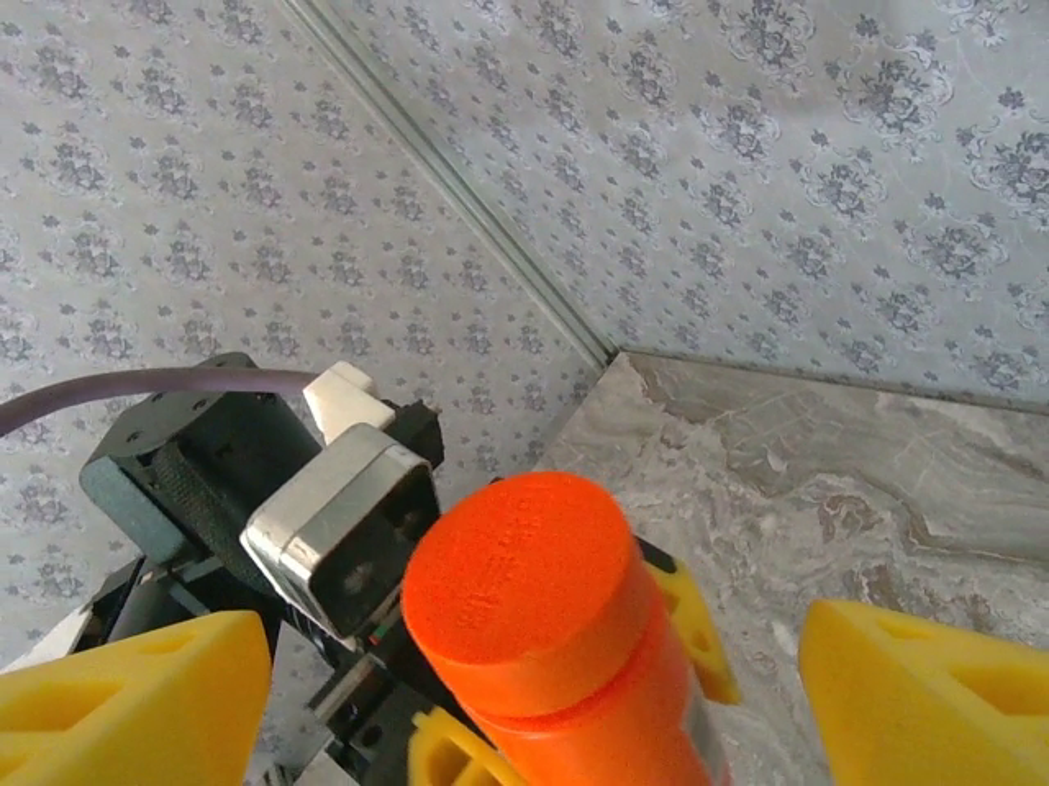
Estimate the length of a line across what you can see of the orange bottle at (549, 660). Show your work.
Physical span: about 4.6 cm
Edge pixels: (460, 702), (664, 608)
Apparent span = sqrt((664 - 460)^2 + (702 - 608)^2) = 225 px
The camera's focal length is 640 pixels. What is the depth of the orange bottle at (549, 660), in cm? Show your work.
Depth = focal length * physical span / apparent span = 640 * 4.6 / 225 = 13.1 cm
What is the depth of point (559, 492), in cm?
14.4
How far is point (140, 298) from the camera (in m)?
0.682
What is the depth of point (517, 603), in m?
0.124
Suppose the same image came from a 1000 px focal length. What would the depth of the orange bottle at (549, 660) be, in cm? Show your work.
Depth = focal length * physical span / apparent span = 1000 * 4.6 / 225 = 20.4 cm
